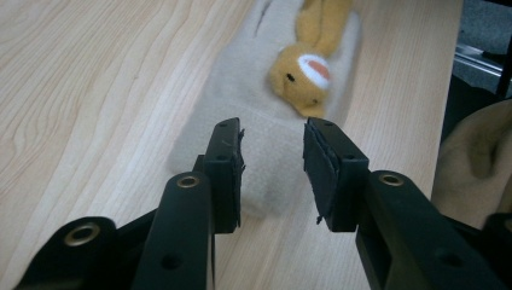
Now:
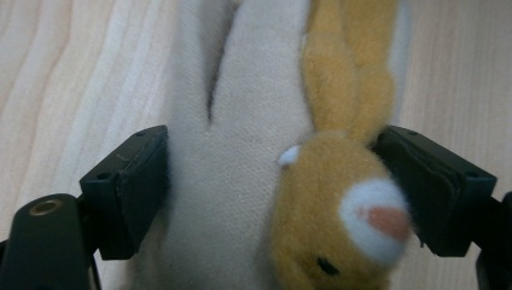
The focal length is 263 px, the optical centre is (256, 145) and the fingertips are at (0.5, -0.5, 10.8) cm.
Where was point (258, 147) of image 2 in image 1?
[272, 45]
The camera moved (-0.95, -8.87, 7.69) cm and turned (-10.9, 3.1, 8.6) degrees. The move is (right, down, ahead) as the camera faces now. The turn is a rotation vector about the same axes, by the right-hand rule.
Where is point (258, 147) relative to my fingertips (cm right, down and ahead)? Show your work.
Match in image 1: (272, 45)
Lens distortion: small
Without the rotation = (272, 45) rotated by (10.9, -3.1, -8.6) degrees = (238, -18)
Parallax in y = -18 - 147 = -165 px
Pixels from centre = -18 - 145 = -163 px
Depth = (focal length * move down - pixels from centre * move ahead) / parallax = (263 * (-8.87) - (-163) * 7.69) / (-165) = (-2332.81 - (-1253.47)) / (-165) = -1079.34 / (-165) = 6.5 cm
Right of the camera = (x - centre x) * depth / focal length = (258 - 256) * 6.5 / 263 = 0.0 cm
Down from the camera = (y - centre y) * depth / focal length = (147 - 145) * 6.5 / 263 = 0.0 cm
From the fingertips = (right, down, depth) - fingertips = (0.0, 0.0, 6.5) - (0.5, -0.5, 10.8) = (-0.5, 0.5, -4.3) cm
Between the fingers? maybe
